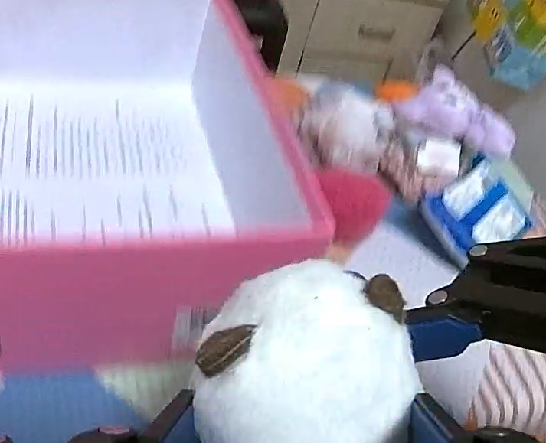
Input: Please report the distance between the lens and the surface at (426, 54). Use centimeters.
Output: 135.9 centimetres
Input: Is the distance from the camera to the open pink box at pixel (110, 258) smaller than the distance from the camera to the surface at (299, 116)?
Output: Yes
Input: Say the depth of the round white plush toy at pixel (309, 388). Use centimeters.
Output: 13.4 centimetres
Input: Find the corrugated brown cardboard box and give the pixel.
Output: No corrugated brown cardboard box visible
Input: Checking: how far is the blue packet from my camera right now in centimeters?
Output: 44.9 centimetres
